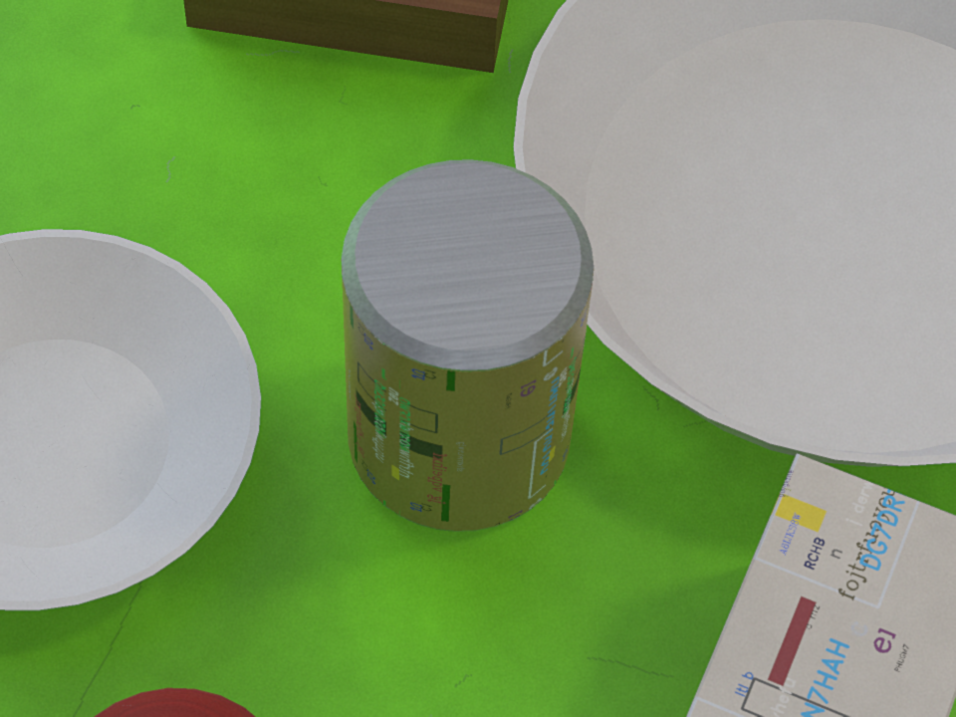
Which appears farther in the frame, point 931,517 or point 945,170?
point 945,170

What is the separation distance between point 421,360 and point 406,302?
0.018 metres

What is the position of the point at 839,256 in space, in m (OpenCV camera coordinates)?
(0.127, -0.036, 0.777)

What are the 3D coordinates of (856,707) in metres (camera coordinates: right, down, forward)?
(0.105, 0.097, 0.615)

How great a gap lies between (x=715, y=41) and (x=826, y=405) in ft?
0.521

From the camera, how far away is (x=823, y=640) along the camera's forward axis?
0.625 m

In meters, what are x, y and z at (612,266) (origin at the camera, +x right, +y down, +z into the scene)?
(0.047, -0.032, 0.772)

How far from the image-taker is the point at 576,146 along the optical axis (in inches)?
30.90

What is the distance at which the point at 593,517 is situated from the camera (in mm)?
725

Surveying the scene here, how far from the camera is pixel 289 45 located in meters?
0.823

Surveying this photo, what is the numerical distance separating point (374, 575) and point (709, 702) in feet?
0.461

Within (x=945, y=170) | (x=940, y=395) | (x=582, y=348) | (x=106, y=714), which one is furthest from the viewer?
(x=945, y=170)

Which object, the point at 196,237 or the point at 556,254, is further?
the point at 196,237

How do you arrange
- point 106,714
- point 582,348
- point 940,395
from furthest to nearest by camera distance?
point 940,395
point 582,348
point 106,714

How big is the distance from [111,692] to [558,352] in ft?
0.588

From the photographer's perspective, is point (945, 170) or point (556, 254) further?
point (945, 170)

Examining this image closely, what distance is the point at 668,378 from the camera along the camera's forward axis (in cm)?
74.0

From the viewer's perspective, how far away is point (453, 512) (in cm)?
70.5

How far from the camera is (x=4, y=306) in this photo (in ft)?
2.451

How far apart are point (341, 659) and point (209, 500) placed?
0.065 metres

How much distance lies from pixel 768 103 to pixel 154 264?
23.4cm

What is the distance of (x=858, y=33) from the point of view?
83.0 cm

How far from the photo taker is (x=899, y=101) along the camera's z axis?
81.4 centimetres
